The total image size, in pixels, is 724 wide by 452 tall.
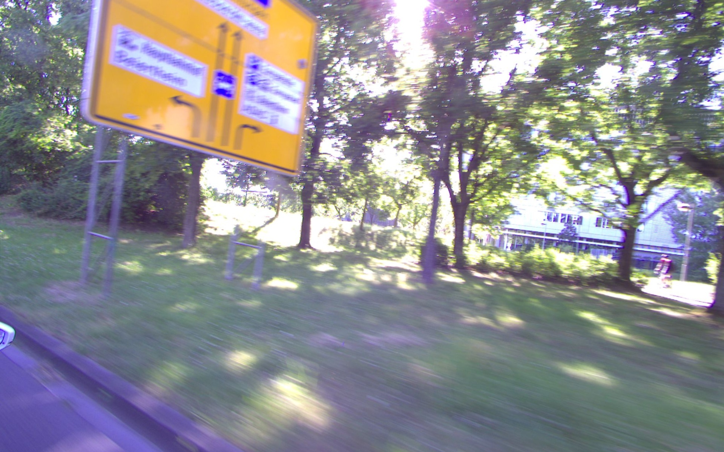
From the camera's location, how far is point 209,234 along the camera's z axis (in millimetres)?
16199

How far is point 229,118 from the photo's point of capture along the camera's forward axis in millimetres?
5936

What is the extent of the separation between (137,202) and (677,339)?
1546cm

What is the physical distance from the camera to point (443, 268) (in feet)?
50.6

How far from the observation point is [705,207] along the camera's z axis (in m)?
38.2

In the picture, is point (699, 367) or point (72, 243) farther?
point (72, 243)

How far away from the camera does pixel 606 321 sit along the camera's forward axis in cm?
772

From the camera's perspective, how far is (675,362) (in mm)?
5125

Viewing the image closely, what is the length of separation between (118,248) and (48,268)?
3.91m

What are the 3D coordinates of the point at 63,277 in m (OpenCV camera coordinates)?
(-4.54, 0.60, 5.63)

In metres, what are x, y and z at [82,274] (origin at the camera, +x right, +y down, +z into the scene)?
(-4.39, 0.58, 5.80)

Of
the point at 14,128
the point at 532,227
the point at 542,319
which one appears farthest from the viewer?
the point at 532,227

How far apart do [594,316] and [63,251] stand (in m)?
11.2

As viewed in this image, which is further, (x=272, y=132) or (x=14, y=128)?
(x=14, y=128)

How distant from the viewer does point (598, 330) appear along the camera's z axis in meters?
6.67

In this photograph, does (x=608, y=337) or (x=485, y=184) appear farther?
(x=485, y=184)

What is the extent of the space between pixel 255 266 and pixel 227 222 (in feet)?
34.5

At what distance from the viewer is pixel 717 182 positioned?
28.5 ft

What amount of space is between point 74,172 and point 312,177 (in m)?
9.17

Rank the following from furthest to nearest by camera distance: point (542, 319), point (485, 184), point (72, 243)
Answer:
point (485, 184) > point (72, 243) > point (542, 319)

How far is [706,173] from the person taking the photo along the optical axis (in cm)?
867

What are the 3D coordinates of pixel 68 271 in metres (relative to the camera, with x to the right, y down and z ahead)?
(-4.90, 0.55, 6.17)

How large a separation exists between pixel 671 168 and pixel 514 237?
67017 millimetres
